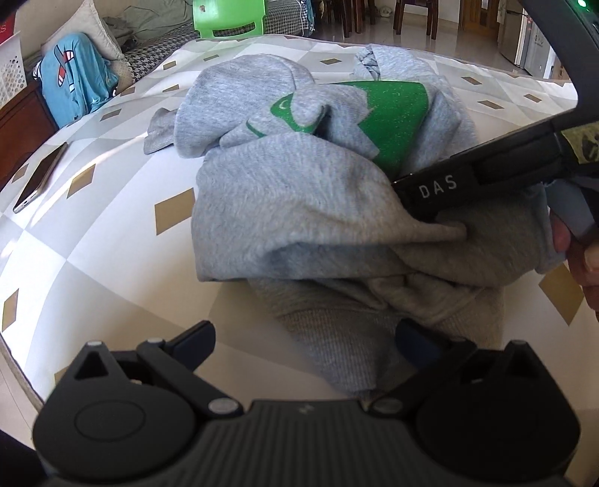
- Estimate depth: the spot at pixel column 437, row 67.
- About 50.2cm.
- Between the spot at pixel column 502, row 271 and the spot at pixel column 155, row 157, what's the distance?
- About 34.8cm.
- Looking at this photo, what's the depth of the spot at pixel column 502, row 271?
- About 10.9cm.
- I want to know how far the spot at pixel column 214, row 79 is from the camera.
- About 14.8cm.
